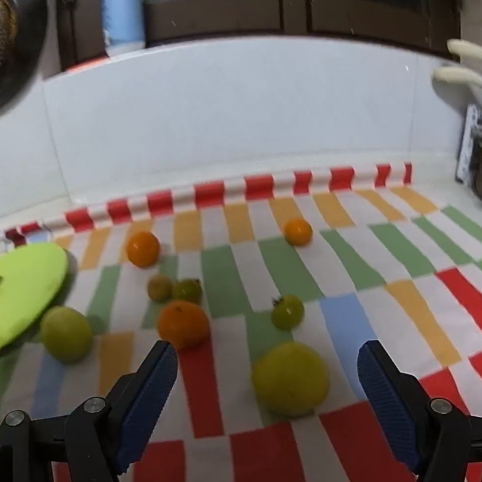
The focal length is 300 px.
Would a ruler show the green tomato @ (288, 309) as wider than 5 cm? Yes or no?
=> no
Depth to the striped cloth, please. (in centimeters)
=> around 15.2 cm
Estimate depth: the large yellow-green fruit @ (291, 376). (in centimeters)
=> around 17.5 cm
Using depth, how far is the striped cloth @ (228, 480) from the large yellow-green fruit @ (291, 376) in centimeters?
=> around 8.1 cm
